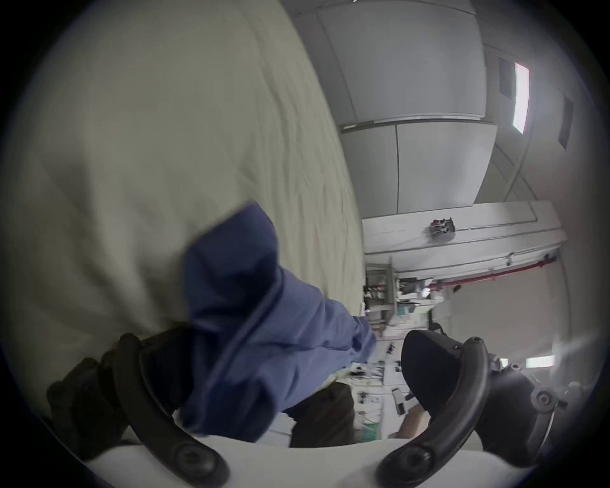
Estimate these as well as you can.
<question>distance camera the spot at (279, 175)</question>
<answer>approximately 7.5 inches</answer>
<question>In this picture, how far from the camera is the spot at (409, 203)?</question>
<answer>approximately 73.8 inches</answer>
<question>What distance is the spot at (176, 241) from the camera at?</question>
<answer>approximately 3.0 inches</answer>
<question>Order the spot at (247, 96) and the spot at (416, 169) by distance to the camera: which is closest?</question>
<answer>the spot at (247, 96)</answer>
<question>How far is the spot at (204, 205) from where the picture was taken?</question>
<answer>approximately 3.7 inches</answer>
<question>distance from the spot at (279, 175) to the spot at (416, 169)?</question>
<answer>approximately 71.4 inches</answer>
